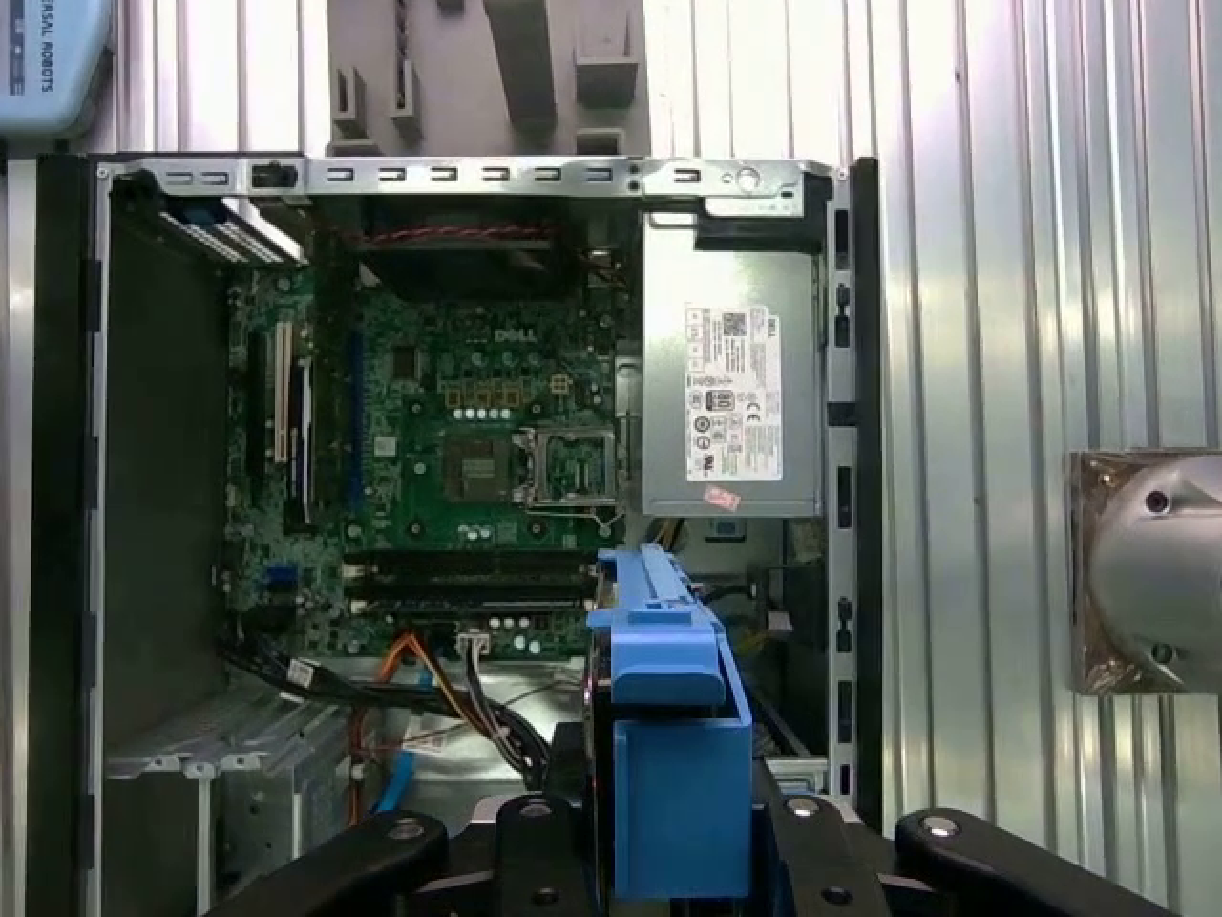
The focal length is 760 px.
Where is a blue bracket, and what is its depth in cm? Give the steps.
Position in the image: (680, 763)
Edge pixels: (612, 729), (749, 715)
Size in pixels = sqrt((749 - 612)^2 + (729 - 715)^2) = 138 px
Physical size ≈ 2.2 cm
Depth = focal length * physical size / size in pixels = 760 * 2.2 / 138 = 12.1 cm
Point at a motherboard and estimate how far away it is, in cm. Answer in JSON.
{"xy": [426, 459], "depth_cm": 47.3}
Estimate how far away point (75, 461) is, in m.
0.314
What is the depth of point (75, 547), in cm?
31.5
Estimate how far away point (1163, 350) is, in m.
0.503
